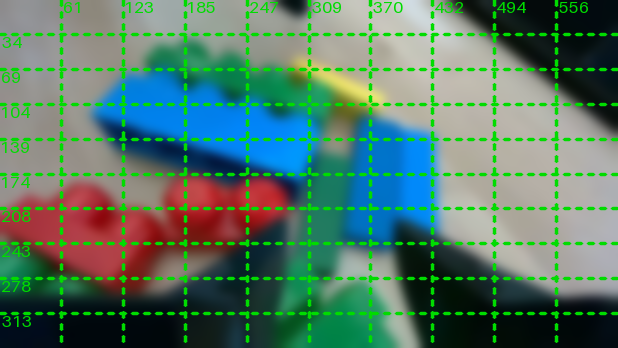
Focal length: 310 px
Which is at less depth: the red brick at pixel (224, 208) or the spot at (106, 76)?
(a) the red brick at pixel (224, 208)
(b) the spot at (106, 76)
(a)
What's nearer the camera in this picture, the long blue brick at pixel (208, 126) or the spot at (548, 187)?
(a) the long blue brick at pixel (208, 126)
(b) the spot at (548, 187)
(a)
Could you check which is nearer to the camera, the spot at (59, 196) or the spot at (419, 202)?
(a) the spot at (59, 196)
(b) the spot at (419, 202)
(a)
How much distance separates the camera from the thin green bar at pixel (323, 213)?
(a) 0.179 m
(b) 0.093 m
(a)
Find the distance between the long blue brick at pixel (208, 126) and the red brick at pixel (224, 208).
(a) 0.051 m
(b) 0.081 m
(a)
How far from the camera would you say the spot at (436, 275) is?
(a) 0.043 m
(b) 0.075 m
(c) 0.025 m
(b)
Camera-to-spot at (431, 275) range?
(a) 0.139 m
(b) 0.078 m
(b)
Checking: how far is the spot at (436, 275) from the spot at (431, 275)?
0.003 m
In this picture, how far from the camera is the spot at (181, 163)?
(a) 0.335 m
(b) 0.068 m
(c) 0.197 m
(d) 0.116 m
(c)
